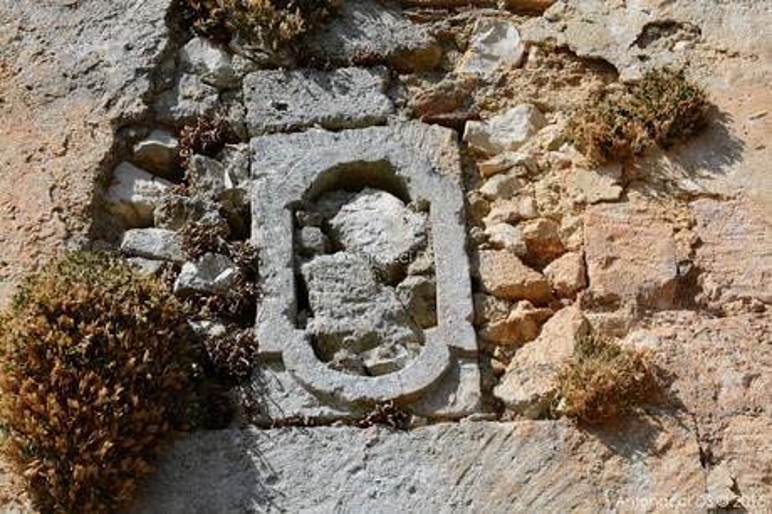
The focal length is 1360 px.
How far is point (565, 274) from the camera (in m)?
5.38
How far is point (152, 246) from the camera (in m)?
5.52
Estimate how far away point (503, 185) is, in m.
5.66
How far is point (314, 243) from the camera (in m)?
5.50
